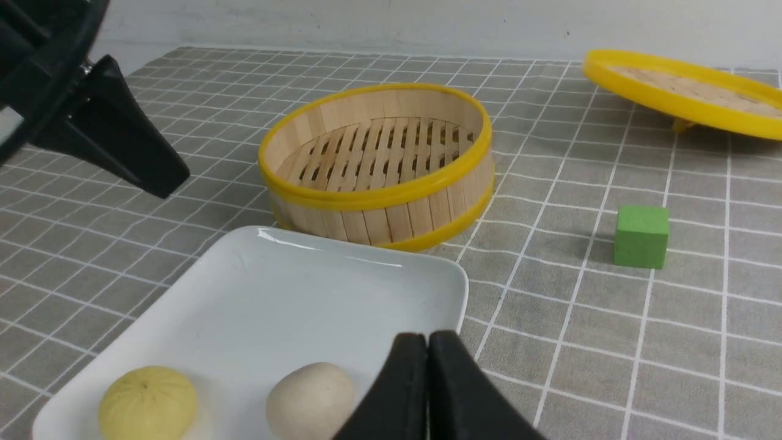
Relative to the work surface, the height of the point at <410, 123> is 4 cm.
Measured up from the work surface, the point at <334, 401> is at 5 cm.
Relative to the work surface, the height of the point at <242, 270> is 2 cm.
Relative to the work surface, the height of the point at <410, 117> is 4 cm.
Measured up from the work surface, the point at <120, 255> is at 0 cm.
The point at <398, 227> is 3 cm above the work surface.
